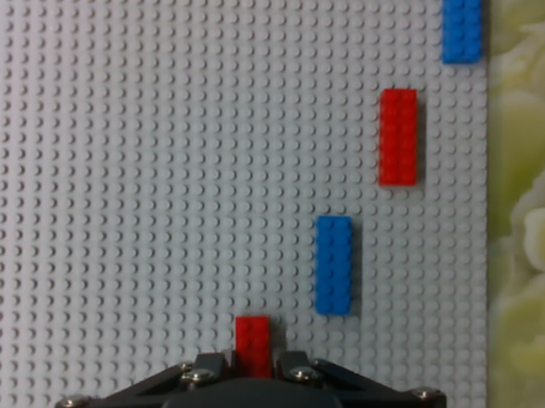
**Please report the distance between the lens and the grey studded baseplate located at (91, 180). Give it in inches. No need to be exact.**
10 in.

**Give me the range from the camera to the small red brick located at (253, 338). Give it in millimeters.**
256 mm.

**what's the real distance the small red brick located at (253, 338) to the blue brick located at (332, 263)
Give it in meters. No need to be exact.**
0.05 m.

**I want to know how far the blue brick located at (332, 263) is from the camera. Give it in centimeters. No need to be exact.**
26 cm.

